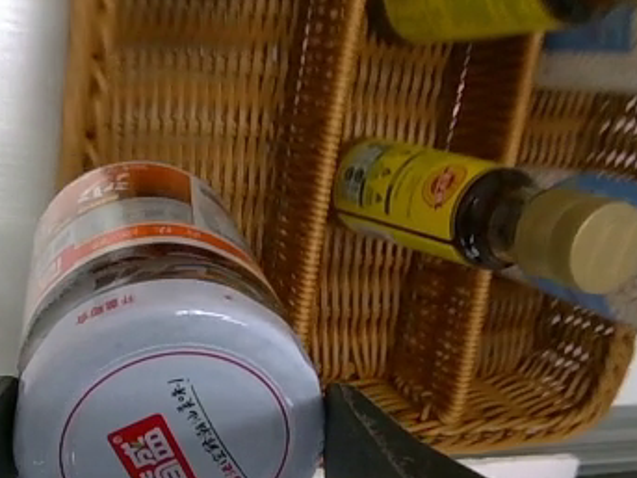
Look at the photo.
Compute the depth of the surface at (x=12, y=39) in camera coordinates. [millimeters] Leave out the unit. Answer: 284
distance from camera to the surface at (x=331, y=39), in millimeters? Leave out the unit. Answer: 302
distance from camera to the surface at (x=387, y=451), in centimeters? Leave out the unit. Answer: 10.3
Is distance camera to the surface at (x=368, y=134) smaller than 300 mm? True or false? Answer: false
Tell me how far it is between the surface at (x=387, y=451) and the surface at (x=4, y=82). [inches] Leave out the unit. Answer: 9.7
